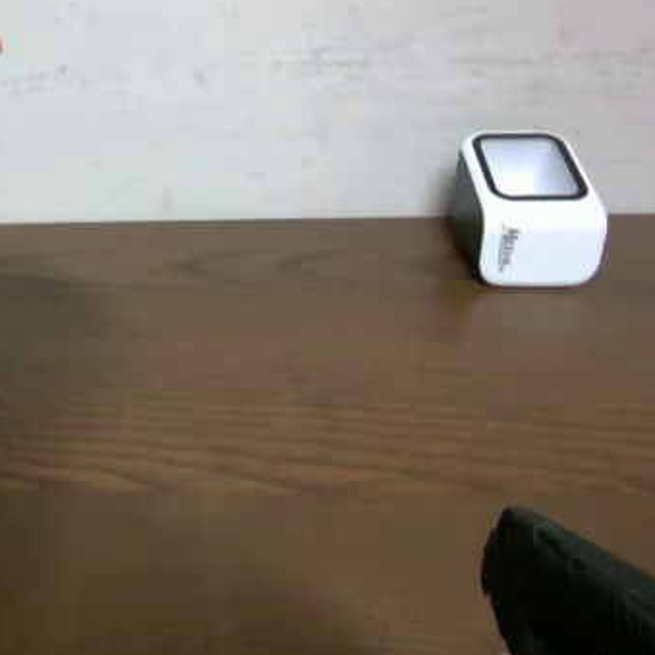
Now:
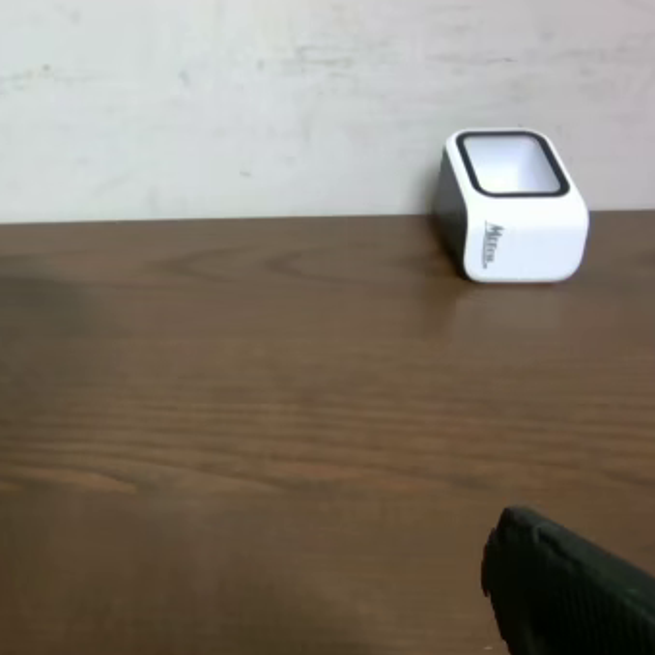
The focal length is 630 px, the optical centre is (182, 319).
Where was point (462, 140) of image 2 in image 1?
[479, 142]
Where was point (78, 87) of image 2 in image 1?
[93, 89]
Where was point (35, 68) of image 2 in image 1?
[51, 69]
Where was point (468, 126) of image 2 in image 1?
[485, 128]
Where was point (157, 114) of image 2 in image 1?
[172, 116]
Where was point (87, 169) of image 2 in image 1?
[102, 169]
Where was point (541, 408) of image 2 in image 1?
[559, 413]
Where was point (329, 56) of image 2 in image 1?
[345, 58]
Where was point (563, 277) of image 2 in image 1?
[580, 281]
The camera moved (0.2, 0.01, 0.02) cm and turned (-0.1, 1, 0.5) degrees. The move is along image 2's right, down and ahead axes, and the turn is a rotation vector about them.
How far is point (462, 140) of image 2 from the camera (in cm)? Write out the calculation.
In image 1: (479, 142)
Lens distortion: small
Without the rotation = (479, 142) rotated by (0.1, -1, -0.5) degrees = (464, 140)
Disparity in x = 464 - 462 = 2 px, too small to triangulate
Depth ~ 51.2 cm
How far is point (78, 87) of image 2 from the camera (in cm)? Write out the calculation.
In image 1: (93, 89)
Lens distortion: small
Without the rotation = (93, 89) rotated by (0.1, -1, -0.5) degrees = (80, 88)
Disparity in x = 80 - 78 = 2 px, too small to triangulate
Depth ~ 56.4 cm
